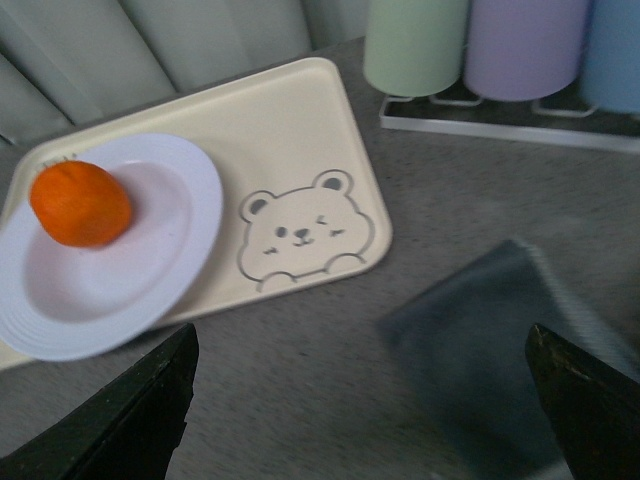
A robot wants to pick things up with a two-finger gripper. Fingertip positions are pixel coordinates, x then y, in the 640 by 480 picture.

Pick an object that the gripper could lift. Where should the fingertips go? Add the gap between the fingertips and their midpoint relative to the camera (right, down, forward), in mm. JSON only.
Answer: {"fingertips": [[42, 243], [120, 169]], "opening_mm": 90, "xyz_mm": [-210, -35, 349]}

